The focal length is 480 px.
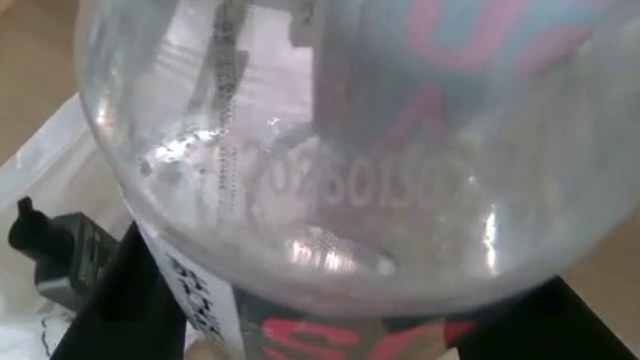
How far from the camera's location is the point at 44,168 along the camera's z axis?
43.8cm

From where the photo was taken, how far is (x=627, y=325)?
36.2 centimetres

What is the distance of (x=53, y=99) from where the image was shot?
618 mm

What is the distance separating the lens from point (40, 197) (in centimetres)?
43.3

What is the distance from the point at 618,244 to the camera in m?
0.396

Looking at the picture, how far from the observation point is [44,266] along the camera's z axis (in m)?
0.332

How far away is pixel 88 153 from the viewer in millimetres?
451

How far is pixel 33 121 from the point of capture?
59.9 cm

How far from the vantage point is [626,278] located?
379 mm
